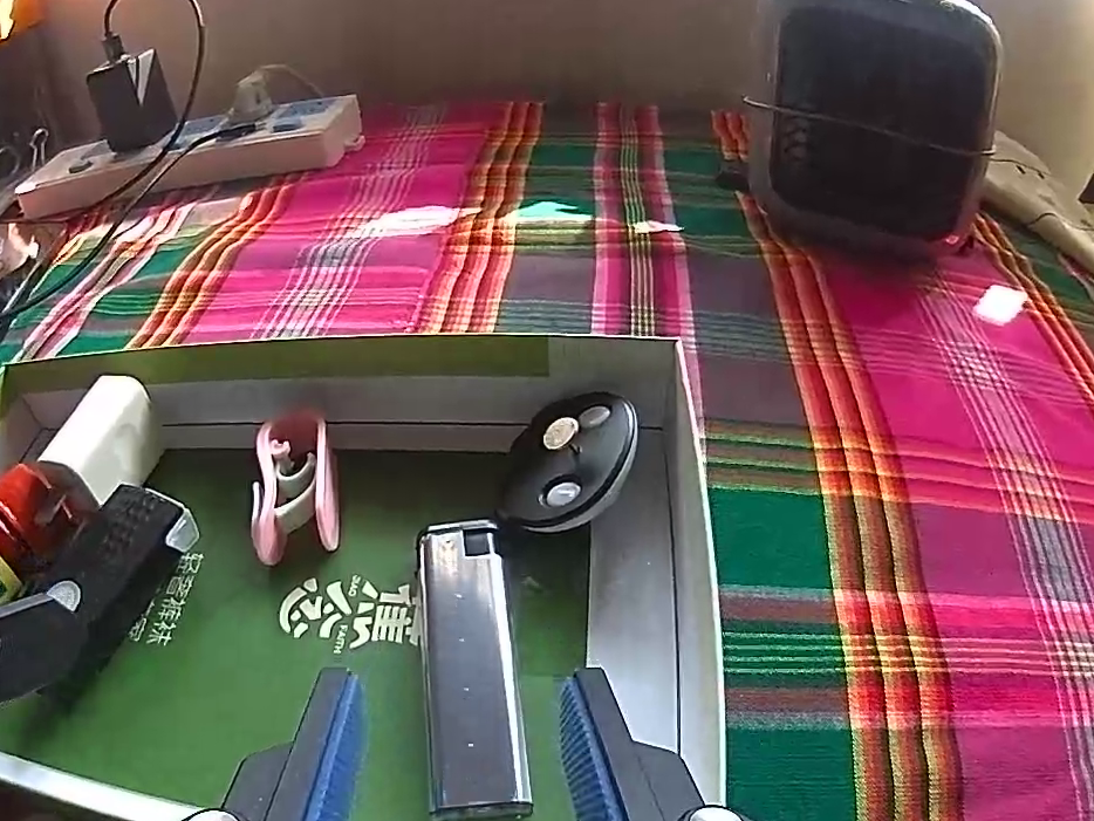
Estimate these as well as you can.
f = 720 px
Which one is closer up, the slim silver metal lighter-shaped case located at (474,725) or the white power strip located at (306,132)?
The slim silver metal lighter-shaped case
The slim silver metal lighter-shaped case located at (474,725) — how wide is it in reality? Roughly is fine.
Approximately 0.02 m
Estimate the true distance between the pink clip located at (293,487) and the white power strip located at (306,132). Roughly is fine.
Approximately 0.29 m
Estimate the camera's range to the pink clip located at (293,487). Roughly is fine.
Approximately 0.20 m
